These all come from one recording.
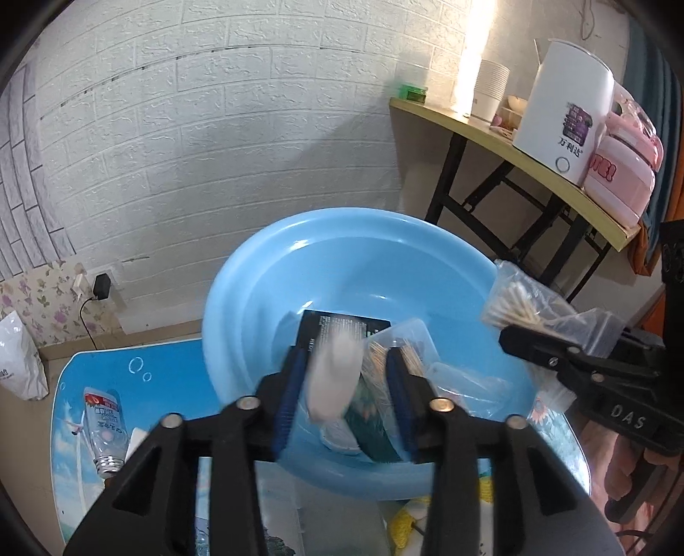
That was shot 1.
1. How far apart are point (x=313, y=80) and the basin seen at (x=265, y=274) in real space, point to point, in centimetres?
48.7 cm
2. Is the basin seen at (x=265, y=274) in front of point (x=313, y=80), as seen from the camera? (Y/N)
Y
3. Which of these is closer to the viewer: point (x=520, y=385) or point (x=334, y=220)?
Point (x=520, y=385)
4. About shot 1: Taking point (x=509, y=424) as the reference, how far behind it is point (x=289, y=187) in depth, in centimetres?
55.4 cm
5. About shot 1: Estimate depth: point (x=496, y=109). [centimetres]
42.9 cm
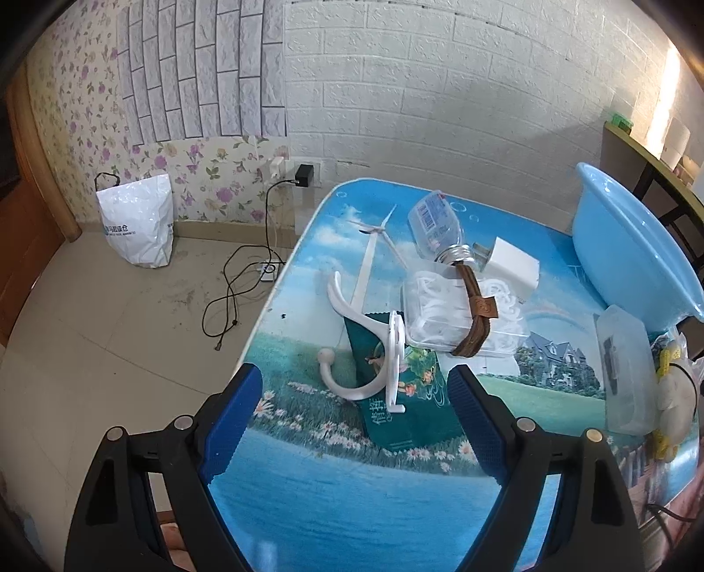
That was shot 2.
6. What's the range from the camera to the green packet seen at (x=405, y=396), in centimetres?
13.4 cm
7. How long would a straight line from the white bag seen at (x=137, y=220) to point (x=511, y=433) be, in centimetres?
113.2 cm
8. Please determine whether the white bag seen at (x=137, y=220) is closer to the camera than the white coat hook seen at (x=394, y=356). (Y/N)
N
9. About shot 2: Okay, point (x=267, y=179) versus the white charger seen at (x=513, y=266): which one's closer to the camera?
The white charger seen at (x=513, y=266)
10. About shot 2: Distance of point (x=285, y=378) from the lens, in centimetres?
14.4 cm
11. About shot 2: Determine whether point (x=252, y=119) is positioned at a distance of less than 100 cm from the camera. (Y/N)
Y
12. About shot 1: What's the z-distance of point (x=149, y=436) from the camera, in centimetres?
5.2 cm
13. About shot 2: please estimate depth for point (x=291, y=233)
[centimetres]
93.3 cm
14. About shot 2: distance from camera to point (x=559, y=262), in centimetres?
23.0 cm
